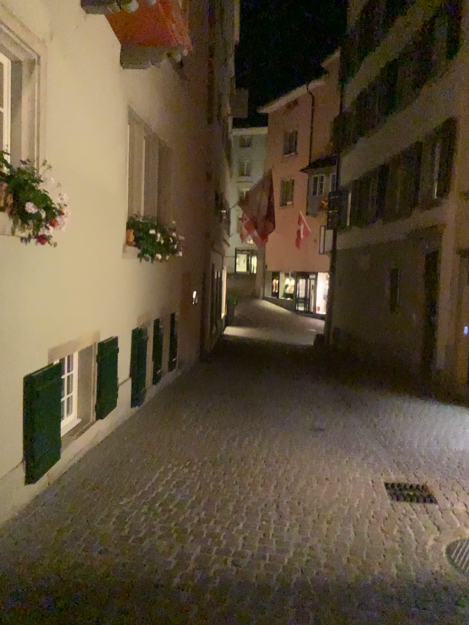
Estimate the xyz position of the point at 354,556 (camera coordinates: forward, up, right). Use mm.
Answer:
(3385, -1625, 781)

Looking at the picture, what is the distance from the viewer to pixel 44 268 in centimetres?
404

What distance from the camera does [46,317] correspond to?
4.14 metres

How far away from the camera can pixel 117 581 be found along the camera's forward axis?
293cm

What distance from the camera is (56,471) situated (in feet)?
14.6

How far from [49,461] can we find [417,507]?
3023 millimetres

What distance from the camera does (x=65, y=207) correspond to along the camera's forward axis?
4488mm

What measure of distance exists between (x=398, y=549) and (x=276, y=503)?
39.4 inches

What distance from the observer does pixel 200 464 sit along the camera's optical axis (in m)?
4.97

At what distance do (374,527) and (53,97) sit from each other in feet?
13.2

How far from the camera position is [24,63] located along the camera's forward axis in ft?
12.5

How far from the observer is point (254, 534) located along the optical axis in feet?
11.8

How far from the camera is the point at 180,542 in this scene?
3424mm

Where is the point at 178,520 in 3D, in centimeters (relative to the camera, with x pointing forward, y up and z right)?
(374, -153, -40)

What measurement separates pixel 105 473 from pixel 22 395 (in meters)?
1.24

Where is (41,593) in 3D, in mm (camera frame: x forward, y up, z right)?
(2762, -1519, -1014)
